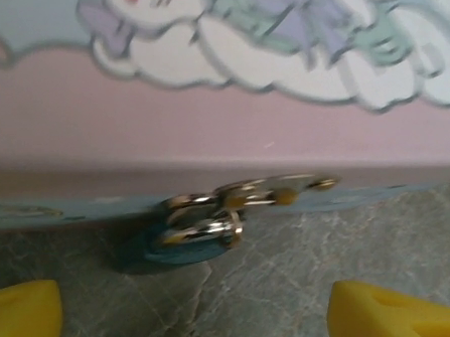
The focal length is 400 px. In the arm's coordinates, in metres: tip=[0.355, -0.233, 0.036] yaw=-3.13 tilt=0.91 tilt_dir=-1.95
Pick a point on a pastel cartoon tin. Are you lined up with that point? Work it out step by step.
Pastel cartoon tin: at (175, 112)
Where the gripper would land if it went straight down: (159, 300)
Gap right in the picture ≈ -0.026 m (measured in the arm's xy plane; from this camera angle, the point appears right of the landing spot)
Gap up in the picture ≈ 0.020 m
Picture right, in the arm's axes = (cos(yaw), sin(yaw)) = (cos(-3.13), sin(-3.13)) = (-1.000, -0.012)
Picture up, in the arm's axes = (-sin(yaw), cos(yaw)) = (0.012, -1.000)
Move = gap right * picture right + gap up * picture up = -0.026 * (-1.000, -0.012) + 0.020 * (0.012, -1.000) = (0.026, -0.020) m
Goal = tip + move = (0.355, -0.233) + (0.026, -0.020) = (0.381, -0.253) m
Length of the move = sqrt(0.026^2 + (-0.020)^2) = 0.033 m
Lined up (within 0.02 m)? 0.033 >= 0.02, so no
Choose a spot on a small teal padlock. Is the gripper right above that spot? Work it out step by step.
Small teal padlock: at (165, 251)
Where the gripper would land if it went straight down: (159, 300)
Gap right in the picture ≈ -0.010 m
Gap up in the picture ≈ 0.009 m
Picture right, in the arm's axes = (cos(yaw), sin(yaw)) = (cos(-3.13), sin(-3.13)) = (-1.000, -0.012)
Picture up, in the arm's axes = (-sin(yaw), cos(yaw)) = (0.012, -1.000)
Move = gap right * picture right + gap up * picture up = -0.010 * (-1.000, -0.012) + 0.009 * (0.012, -1.000) = (0.010, -0.009) m
Goal = tip + move = (0.355, -0.233) + (0.010, -0.009) = (0.365, -0.242) m
Length of the move = sqrt(0.010^2 + (-0.009)^2) = 0.013 m
Lined up (within 0.02 m)? 0.013 < 0.02, so yes
